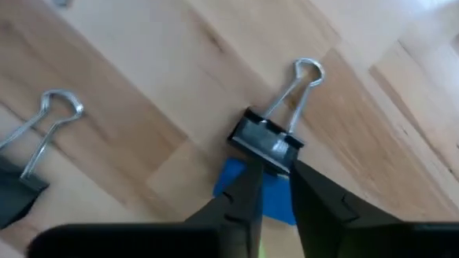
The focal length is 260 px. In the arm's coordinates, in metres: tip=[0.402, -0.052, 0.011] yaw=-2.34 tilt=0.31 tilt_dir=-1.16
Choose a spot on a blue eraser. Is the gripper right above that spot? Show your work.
Blue eraser: at (278, 200)
Going straight down, the gripper lands at: (274, 163)
Gap right in the image ≈ 0.003 m
Gap up in the image ≈ -0.018 m
Image right, in the arm's axes = (cos(yaw), sin(yaw)) = (cos(-2.34), sin(-2.34)) = (-0.696, -0.718)
Image up, in the arm's axes = (-sin(yaw), cos(yaw)) = (0.718, -0.696)
Move = gap right · image right + gap up · image up = 0.003 · (-0.696, -0.718) + (-0.018) · (0.718, -0.696) = (-0.015, 0.010) m
Goal = tip + move = (0.402, -0.052) + (-0.015, 0.010) = (0.387, -0.042) m
Distance to move = √((-0.015)² + 0.010²) = 0.018 m
Lined up (within 0.02 m)? 0.018 < 0.02, so yes
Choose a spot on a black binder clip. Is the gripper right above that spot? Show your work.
Black binder clip: at (266, 138)
Going straight down, the gripper lands at: (274, 163)
Gap right in the image ≈ -0.003 m
Gap up in the image ≈ 0.011 m
Image right, in the arm's axes = (cos(yaw), sin(yaw)) = (cos(-2.34), sin(-2.34)) = (-0.696, -0.718)
Image up, in the arm's axes = (-sin(yaw), cos(yaw)) = (0.718, -0.696)
Move = gap right · image right + gap up · image up = -0.003 · (-0.696, -0.718) + 0.011 · (0.718, -0.696) = (0.010, -0.006) m
Goal = tip + move = (0.402, -0.052) + (0.010, -0.006) = (0.412, -0.058) m
Distance to move = √(0.010² + (-0.006)²) = 0.012 m
Lined up (within 0.02 m)? 0.012 < 0.02, so yes
